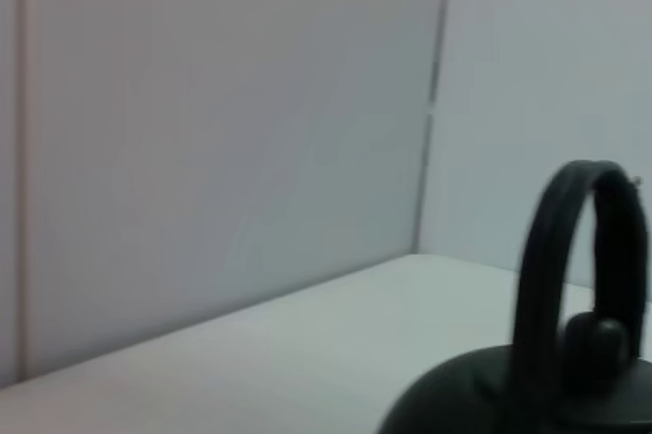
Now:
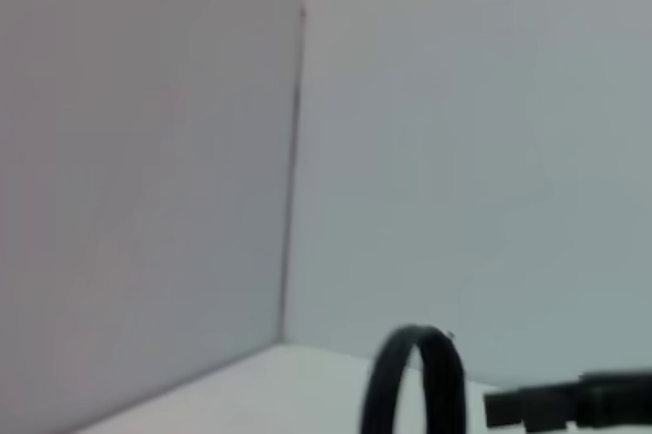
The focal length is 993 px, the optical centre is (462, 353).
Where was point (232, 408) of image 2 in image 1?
[354, 312]
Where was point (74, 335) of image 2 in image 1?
[183, 215]
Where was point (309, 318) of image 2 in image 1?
[440, 226]
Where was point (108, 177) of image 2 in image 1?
[223, 34]
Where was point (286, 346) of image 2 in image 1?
[421, 255]
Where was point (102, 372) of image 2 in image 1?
[214, 261]
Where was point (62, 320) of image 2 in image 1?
[171, 196]
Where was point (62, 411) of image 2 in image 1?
[170, 301]
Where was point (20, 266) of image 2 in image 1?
[123, 126]
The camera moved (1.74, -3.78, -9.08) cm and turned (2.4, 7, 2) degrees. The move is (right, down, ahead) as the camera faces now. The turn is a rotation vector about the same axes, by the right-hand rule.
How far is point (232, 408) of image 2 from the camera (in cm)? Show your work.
Match in image 1: (354, 312)
Lens distortion: small
Without the rotation = (354, 312) rotated by (-2.4, -7, -2) degrees = (228, 359)
Parallax in y = 359 - 408 = -49 px
Pixels from centre = 359 - 353 = 6 px
Depth = (focal length × move down - pixels from centre × move ahead) / parallax = (993 × (-3.78) - 6 × (-9.08)) / (-49) = (-3753.54 - (-54.48)) / (-49) = -3699.06 / (-49) = 75.5 cm
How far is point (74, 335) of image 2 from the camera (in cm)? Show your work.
Match in image 1: (183, 215)
Lens distortion: small
Without the rotation = (183, 215) rotated by (-2.4, -7, -2) degrees = (44, 264)
Parallax in y = 264 - 335 = -71 px
Pixels from centre = 264 - 353 = -89 px
Depth = (focal length × move down - pixels from centre × move ahead) / parallax = (993 × (-3.78) - (-89) × (-9.08)) / (-71) = (-3753.54 - 808.12) / (-71) = -4561.66 / (-71) = 64.2 cm
